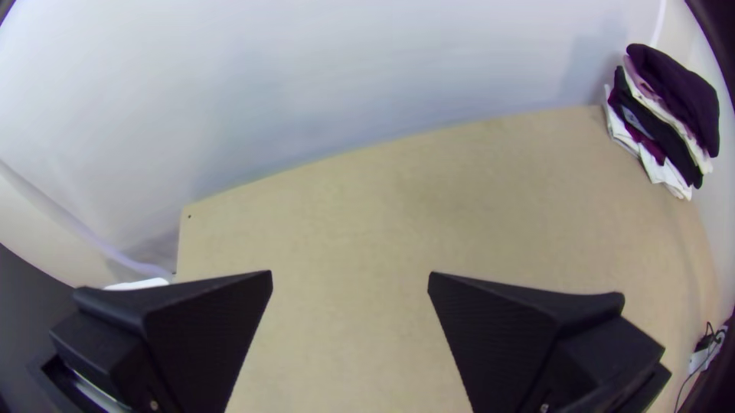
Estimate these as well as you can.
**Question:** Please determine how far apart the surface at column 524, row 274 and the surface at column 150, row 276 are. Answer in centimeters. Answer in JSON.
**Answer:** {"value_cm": 102.0}

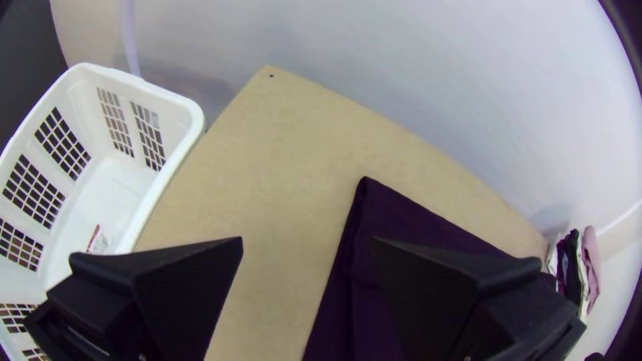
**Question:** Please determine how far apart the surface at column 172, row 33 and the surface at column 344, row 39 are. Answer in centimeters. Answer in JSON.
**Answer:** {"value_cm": 38.3}

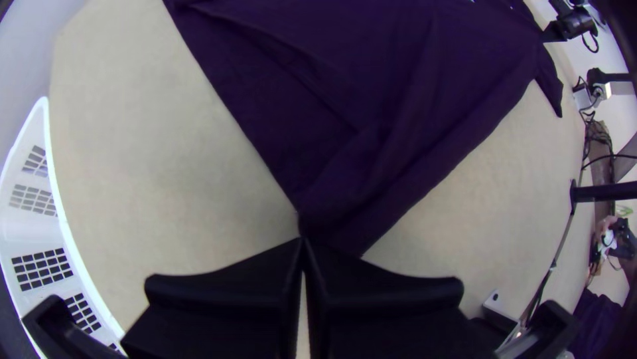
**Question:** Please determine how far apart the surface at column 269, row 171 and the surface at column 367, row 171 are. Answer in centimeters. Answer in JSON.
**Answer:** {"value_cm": 6.6}

